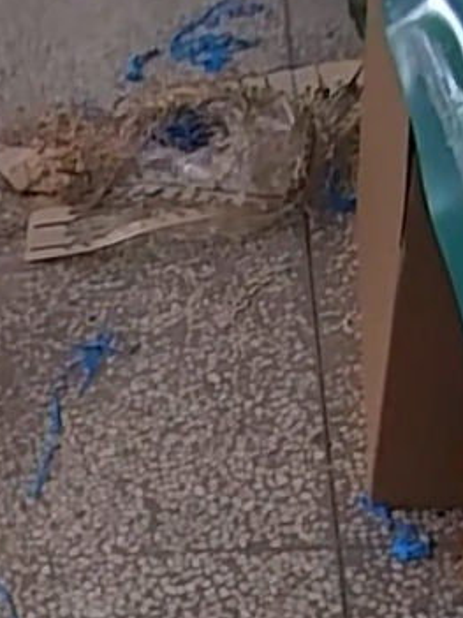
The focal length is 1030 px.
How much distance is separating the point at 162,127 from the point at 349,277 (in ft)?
1.364

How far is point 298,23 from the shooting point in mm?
2019

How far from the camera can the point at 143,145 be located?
67.35 inches

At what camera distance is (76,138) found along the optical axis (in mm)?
1765

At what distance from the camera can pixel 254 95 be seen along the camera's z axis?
1.817 meters

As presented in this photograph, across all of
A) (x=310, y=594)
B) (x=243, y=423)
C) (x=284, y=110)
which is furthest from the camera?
(x=284, y=110)

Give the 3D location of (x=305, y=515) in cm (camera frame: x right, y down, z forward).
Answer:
(9.2, 25.3, 125.0)

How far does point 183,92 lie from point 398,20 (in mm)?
1266

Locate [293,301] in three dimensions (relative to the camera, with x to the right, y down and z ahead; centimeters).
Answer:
(9.0, -0.8, 152.9)

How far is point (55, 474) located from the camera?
130.7 centimetres

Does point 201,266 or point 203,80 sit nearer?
point 201,266

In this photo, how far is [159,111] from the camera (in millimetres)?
1861

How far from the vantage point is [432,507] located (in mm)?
1236

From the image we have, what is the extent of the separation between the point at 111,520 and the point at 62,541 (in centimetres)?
6.6

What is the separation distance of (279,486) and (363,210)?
0.537 meters

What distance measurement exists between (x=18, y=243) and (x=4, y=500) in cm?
50.0

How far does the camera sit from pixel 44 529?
1243 millimetres

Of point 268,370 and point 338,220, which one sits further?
point 338,220

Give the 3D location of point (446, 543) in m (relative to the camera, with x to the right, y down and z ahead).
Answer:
(0.256, 0.278, 1.202)

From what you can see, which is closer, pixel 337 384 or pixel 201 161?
pixel 337 384

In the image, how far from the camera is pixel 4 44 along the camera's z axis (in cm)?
215.8

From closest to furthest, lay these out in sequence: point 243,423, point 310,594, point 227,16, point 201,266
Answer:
1. point 310,594
2. point 243,423
3. point 201,266
4. point 227,16

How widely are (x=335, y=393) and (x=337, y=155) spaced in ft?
1.601
